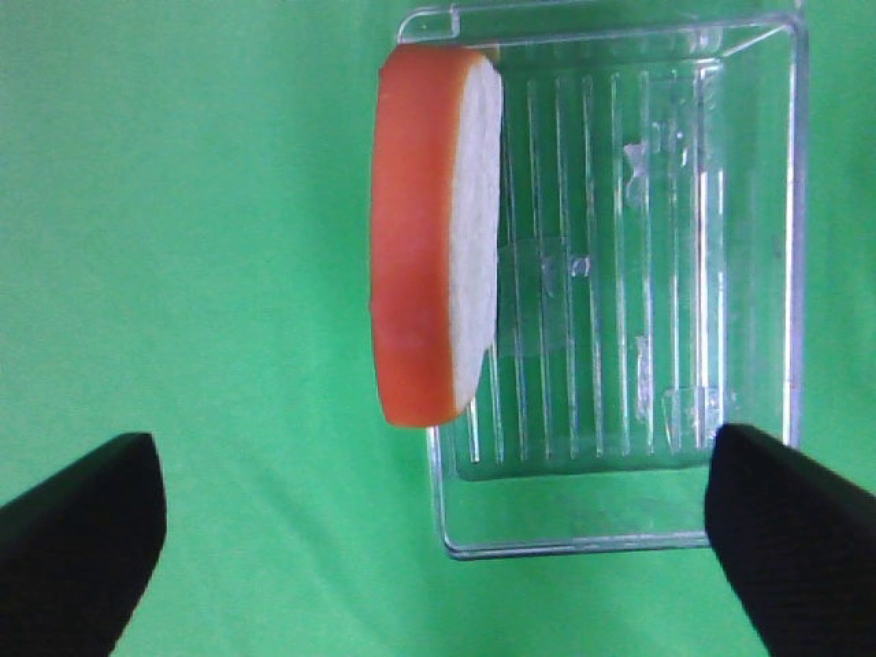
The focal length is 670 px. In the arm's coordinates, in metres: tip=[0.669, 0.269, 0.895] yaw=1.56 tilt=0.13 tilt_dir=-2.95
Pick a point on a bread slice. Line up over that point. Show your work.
Bread slice: at (440, 99)
Spot straight below the gripper: (435, 417)
Offset right in the picture ≈ -0.001 m
Offset up in the picture ≈ 0.067 m
Picture right, in the arm's axes = (cos(yaw), sin(yaw)) = (cos(1.56), sin(1.56)) = (0.011, 1.000)
Picture up, in the arm's axes = (-sin(yaw), cos(yaw)) = (-1.000, 0.011)
Move = offset right · picture right + offset up · picture up = -0.001 · (0.011, 1.000) + 0.067 · (-1.000, 0.011) = (-0.067, 0.000) m
Goal = tip + move = (0.669, 0.269) + (-0.067, 0.000) = (0.602, 0.269) m
Length of the move = √((-0.067)² + 0.000²) = 0.067 m
Lined up already (within 0.02 m)? 0.067 ≥ 0.02, so no
